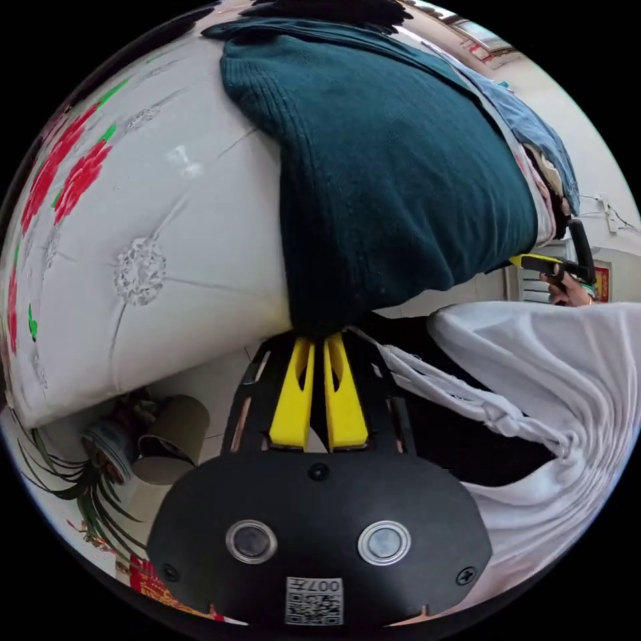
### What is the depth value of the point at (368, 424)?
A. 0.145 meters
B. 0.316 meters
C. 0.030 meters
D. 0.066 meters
D

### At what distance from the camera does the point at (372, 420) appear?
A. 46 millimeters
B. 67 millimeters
B

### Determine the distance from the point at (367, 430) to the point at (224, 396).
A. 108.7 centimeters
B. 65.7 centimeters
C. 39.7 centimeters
A

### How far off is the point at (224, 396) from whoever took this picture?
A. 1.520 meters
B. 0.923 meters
B

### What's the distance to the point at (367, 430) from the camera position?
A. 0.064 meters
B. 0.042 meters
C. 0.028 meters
A

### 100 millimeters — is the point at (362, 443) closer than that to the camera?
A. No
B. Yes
B

